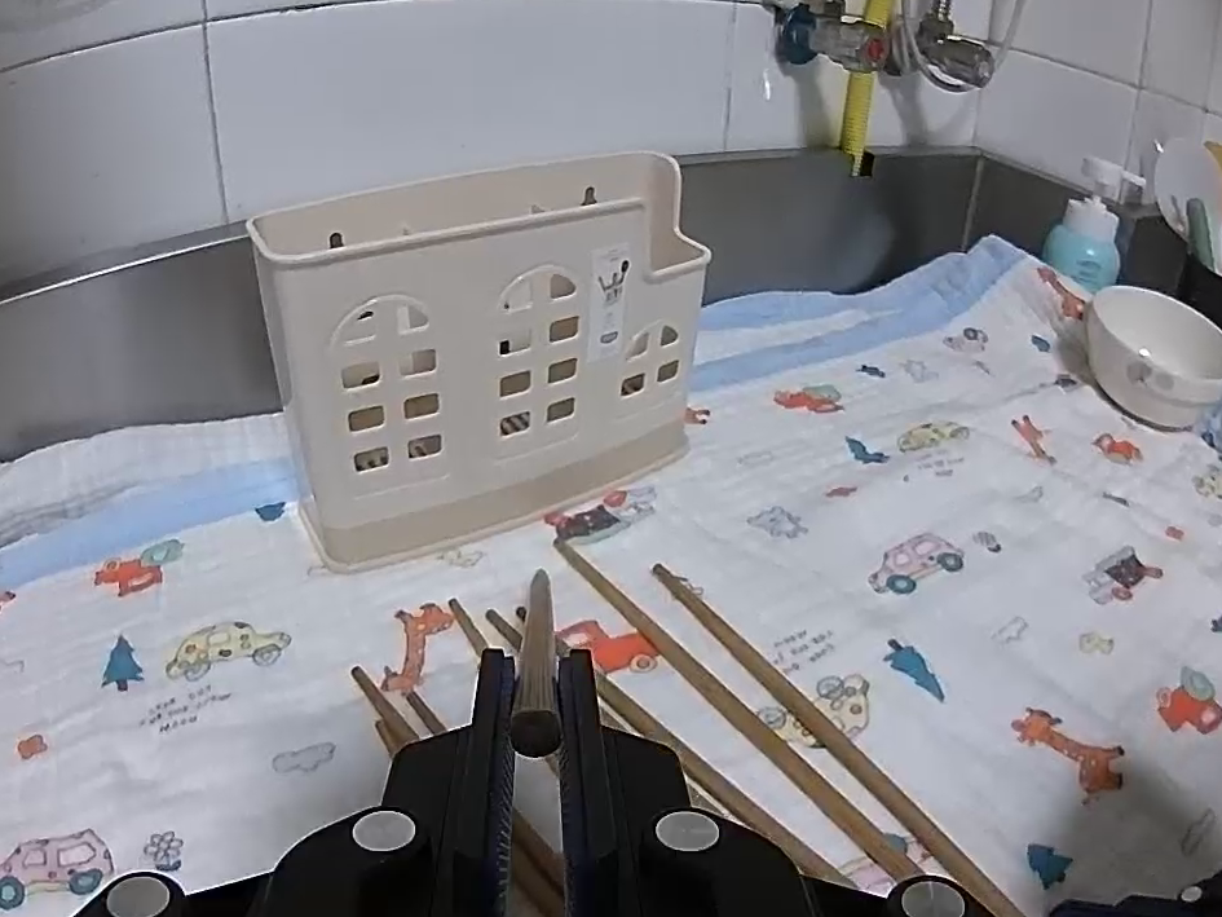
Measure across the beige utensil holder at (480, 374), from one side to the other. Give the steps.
Physical size ≈ 15.5 cm
Opposite edges: (465, 175), (533, 517)
Size in pixels = sqrt((533 - 465)^2 + (517 - 175)^2) = 349 px
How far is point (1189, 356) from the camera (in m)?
0.45
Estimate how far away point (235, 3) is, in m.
0.32
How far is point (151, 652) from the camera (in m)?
0.29
